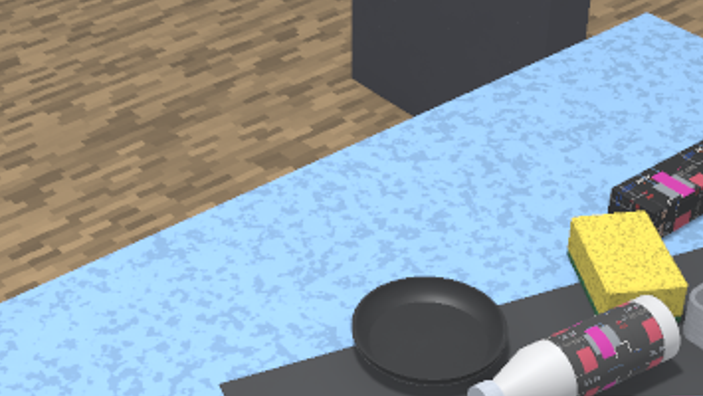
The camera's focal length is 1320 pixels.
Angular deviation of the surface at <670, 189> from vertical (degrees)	89 deg
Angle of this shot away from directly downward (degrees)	54 deg
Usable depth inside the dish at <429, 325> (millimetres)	15 mm
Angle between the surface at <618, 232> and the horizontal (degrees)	0 deg
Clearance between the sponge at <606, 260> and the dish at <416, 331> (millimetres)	77 mm
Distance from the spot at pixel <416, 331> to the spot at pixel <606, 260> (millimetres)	160 mm
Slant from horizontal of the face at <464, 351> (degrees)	0 deg
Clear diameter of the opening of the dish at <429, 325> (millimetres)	114 mm
